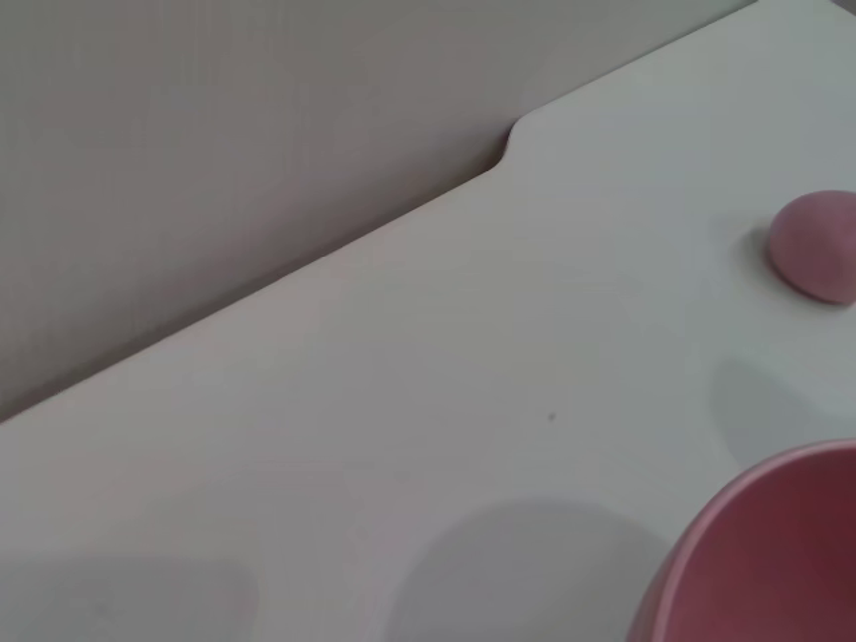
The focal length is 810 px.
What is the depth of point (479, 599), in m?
0.315
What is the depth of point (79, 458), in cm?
32.0
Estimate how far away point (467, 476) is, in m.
0.348
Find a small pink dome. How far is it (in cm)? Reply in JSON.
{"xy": [812, 233], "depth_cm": 44.5}
